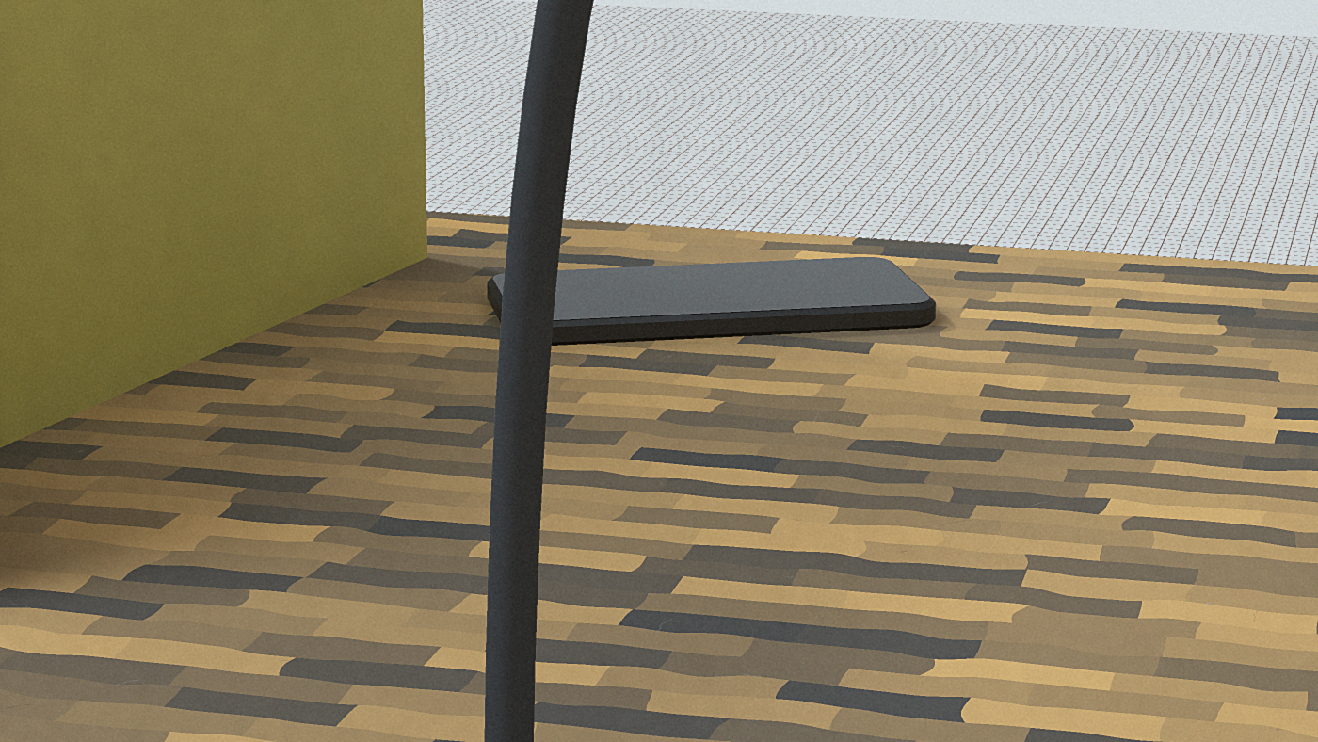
How far does the phone at 731,300 lie from the point of view of this shot? Roughly is fine.

40 inches or so.

Could you estimate how far the point at 619,173 is from the camera? Roughly is fine.

167 inches, roughly.

nearer the camera? the point at 549,342 or the point at 115,228

It looks like the point at 549,342 is nearer.

Distance of the point at 16,316 from the lens? Roughly is fine.

Roughly 35 inches.

For the point at 323,264 and the point at 28,365, which is farther from the camera?

The point at 323,264 lies farther out.

How far is the point at 16,316 to the phone at 731,300? Roughly is fine.

About 10 inches, straight-line.

What's the depth of the point at 44,340 in this frame? Roughly is fine.

Around 36 inches.

